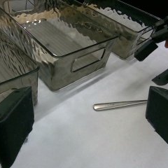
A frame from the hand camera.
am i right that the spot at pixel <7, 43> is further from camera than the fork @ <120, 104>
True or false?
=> false
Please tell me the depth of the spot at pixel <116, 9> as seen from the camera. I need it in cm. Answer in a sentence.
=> Along the camera's viewing axis, the spot at pixel <116, 9> is 49.3 centimeters out.
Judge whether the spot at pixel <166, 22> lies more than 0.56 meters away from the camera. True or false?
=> false
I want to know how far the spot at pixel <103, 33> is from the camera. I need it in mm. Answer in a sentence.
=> From where the picture was taken, the spot at pixel <103, 33> is about 324 millimeters away.
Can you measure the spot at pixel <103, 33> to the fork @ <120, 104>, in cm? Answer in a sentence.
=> In the real scene, the spot at pixel <103, 33> and the fork @ <120, 104> are separated by 15.4 centimeters, point to point.
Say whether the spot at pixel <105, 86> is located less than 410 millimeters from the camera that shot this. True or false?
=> true
